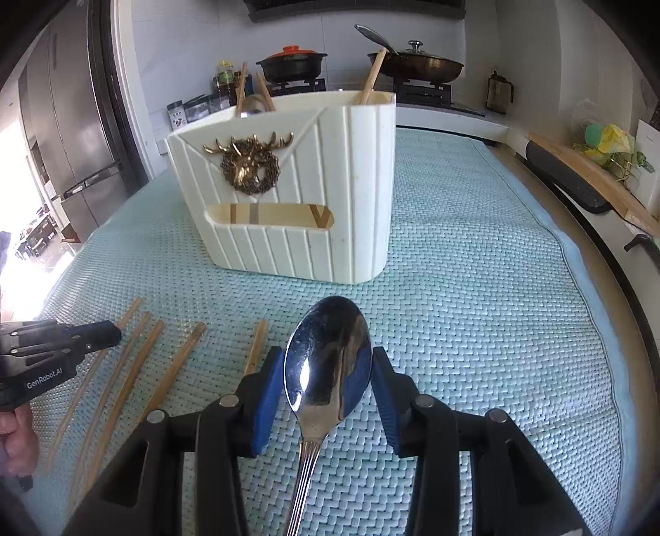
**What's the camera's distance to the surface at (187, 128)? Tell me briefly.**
Approximately 15.0cm.

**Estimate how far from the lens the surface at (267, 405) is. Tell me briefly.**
Maybe 8.3cm.

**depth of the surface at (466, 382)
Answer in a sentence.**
It's about 12.8cm away.

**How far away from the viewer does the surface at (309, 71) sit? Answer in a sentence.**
It's 62.1cm away.

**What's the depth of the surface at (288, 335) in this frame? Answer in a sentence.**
The depth is 16.2cm.

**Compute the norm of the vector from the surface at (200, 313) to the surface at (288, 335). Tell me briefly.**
Close to 7.6cm.

